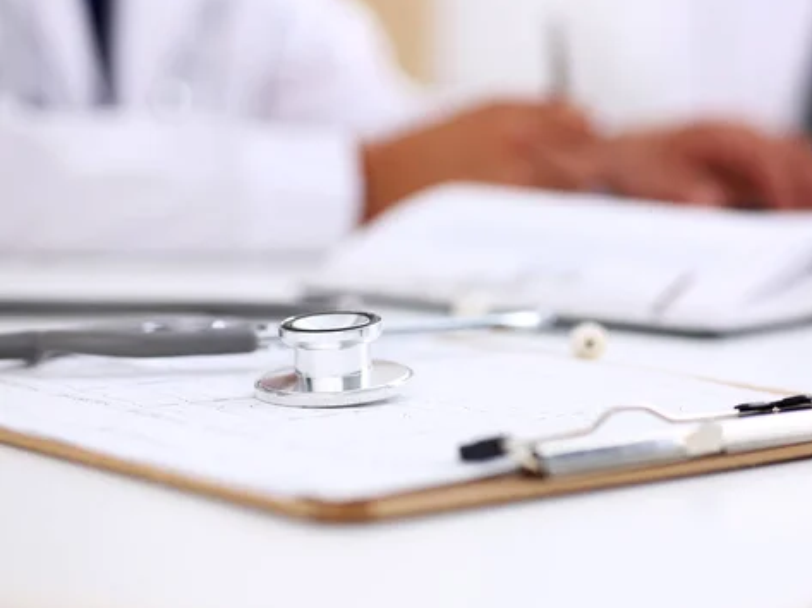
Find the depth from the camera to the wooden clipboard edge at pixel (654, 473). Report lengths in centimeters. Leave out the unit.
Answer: 54.4
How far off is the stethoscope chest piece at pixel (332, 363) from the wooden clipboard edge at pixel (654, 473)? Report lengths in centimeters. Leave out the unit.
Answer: 12.8
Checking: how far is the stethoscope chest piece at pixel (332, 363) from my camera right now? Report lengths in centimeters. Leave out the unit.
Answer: 62.0
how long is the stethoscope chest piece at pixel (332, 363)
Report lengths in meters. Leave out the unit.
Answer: 0.049
